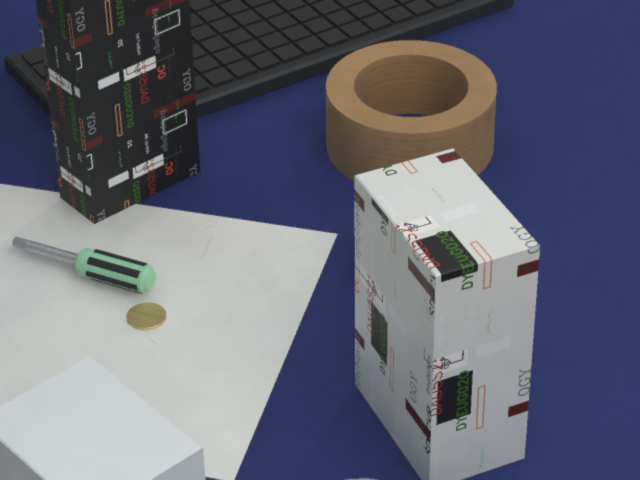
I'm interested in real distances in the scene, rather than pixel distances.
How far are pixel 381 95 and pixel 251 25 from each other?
0.134 m

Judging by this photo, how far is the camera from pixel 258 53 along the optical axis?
1.325 m

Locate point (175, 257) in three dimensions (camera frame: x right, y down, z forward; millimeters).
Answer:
(-90, 11, 1165)

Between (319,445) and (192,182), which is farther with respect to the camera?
(192,182)

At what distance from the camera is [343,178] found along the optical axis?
123.0cm

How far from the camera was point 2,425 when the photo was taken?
93.9 centimetres

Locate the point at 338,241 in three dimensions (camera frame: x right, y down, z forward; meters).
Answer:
(0.012, 0.001, 1.176)

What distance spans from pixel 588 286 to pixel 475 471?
7.10 inches

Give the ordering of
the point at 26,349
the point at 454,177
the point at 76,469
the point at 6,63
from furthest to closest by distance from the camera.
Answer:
the point at 6,63 > the point at 26,349 > the point at 454,177 > the point at 76,469

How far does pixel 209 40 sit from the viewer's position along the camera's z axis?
4.389 feet

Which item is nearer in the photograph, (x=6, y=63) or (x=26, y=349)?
(x=26, y=349)

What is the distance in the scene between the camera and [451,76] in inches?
49.45

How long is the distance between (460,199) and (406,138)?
234 mm

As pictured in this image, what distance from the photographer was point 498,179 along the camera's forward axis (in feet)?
4.025

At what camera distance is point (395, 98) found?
1.281m

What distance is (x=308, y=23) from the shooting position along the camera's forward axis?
1.354m

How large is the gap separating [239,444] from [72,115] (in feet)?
0.820
